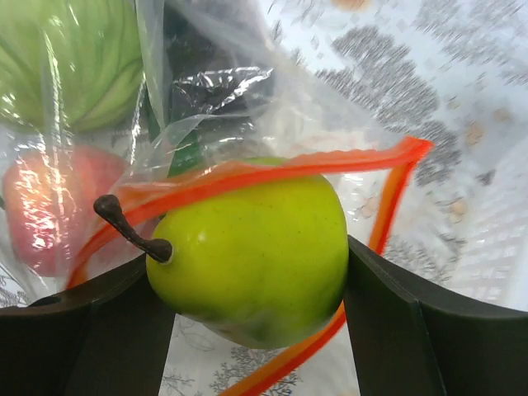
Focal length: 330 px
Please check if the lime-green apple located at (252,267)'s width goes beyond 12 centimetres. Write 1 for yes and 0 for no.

0

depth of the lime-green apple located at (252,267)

9.2 centimetres

